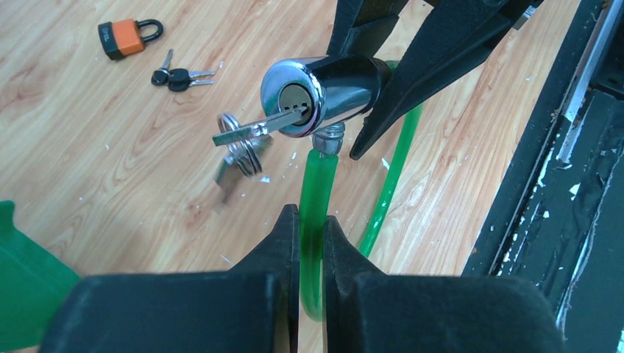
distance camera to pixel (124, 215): 34 centimeters
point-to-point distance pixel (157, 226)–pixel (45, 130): 19 centimeters
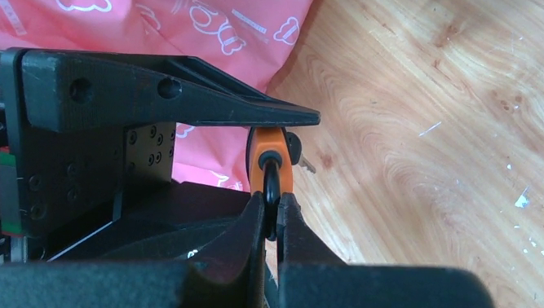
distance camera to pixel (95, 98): 11 centimeters
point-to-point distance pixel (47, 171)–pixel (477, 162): 30 centimeters
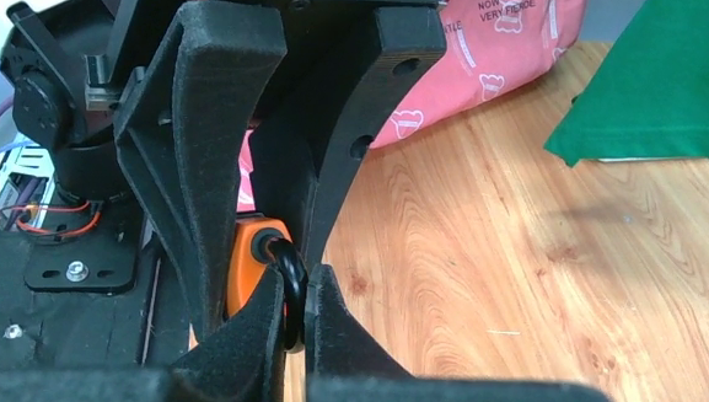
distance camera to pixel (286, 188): 18 centimeters
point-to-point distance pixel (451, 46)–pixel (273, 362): 45 centimeters
